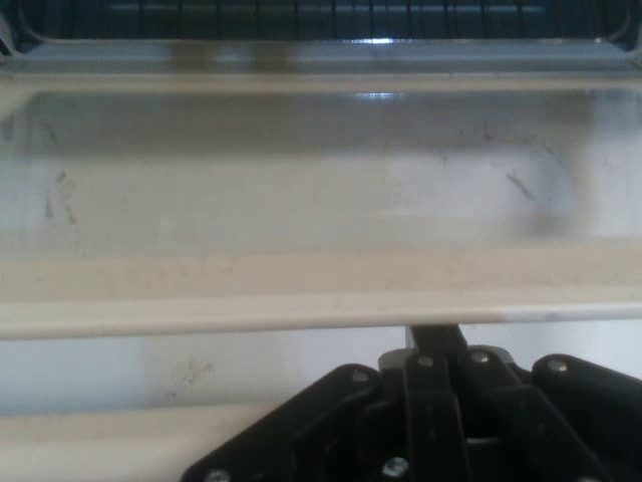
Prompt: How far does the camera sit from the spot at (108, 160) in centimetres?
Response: Approximately 38.4cm.

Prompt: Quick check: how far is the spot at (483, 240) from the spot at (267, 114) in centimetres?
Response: Approximately 16.1cm.

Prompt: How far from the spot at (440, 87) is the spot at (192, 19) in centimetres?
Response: Approximately 17.1cm.

